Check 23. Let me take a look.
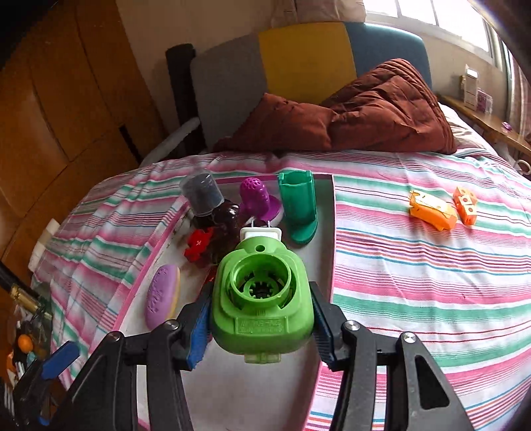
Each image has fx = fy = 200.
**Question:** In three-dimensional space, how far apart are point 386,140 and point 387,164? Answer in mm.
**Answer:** 52

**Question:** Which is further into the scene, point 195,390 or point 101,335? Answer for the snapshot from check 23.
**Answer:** point 101,335

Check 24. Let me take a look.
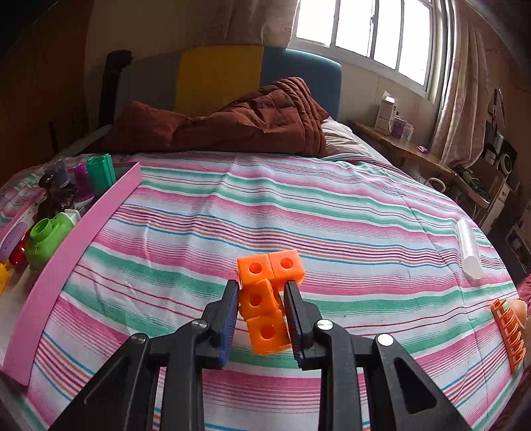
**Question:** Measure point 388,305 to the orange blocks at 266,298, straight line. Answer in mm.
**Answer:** 127

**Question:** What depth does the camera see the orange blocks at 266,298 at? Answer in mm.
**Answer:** 107

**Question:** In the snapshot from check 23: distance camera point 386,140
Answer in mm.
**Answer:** 282

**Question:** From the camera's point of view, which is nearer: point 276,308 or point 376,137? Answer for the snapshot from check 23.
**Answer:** point 276,308

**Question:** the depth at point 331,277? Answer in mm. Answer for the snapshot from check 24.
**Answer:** 174

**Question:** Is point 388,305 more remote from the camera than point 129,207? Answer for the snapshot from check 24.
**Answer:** no

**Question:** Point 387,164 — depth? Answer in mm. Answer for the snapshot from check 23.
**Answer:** 275

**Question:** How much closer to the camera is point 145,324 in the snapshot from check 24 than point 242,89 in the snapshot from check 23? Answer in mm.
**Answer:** 631

